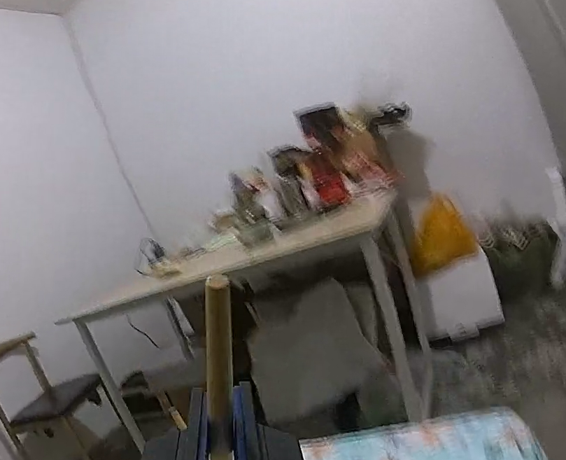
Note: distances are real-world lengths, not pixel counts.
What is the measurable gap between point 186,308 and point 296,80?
1.407m

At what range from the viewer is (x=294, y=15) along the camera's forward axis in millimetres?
2284

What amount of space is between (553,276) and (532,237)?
26.1cm

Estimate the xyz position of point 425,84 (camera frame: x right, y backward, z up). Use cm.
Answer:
(77.5, -213.6, 78.9)

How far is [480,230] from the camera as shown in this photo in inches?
78.74

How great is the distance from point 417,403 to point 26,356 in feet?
5.801

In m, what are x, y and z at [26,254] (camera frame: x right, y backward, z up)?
(-1.339, -1.980, -0.093)

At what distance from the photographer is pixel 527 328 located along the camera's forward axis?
1635 mm

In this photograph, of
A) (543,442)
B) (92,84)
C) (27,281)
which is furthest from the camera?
(92,84)

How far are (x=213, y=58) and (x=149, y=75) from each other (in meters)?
0.489

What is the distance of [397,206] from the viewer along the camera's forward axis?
2310 millimetres

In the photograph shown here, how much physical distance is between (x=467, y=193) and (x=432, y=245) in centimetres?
47.3

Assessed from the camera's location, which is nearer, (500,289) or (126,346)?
(500,289)

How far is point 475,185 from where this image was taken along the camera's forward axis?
2.143 metres

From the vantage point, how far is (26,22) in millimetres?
2455

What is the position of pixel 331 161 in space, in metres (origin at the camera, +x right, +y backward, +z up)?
(0.181, -1.581, 0.255)

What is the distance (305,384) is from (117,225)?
1.702m

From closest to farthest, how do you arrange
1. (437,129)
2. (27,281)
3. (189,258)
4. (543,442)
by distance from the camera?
1. (543,442)
2. (189,258)
3. (27,281)
4. (437,129)

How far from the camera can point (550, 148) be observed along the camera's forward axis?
194.8 centimetres

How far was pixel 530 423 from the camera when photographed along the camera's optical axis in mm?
1075

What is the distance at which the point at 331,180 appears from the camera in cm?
155.7

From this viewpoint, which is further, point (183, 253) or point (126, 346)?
point (126, 346)

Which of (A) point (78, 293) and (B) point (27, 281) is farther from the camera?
(A) point (78, 293)
